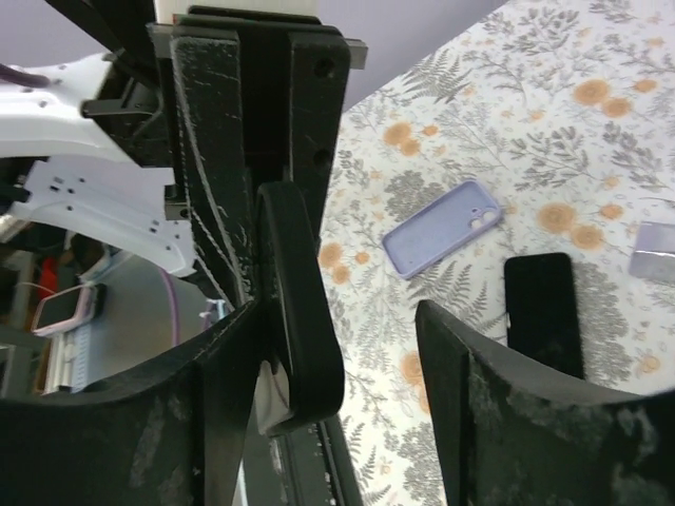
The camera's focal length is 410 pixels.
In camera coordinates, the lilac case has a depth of 54 centimetres.
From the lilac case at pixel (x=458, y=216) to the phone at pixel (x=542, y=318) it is 17 centimetres.
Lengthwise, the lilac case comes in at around 15 centimetres.
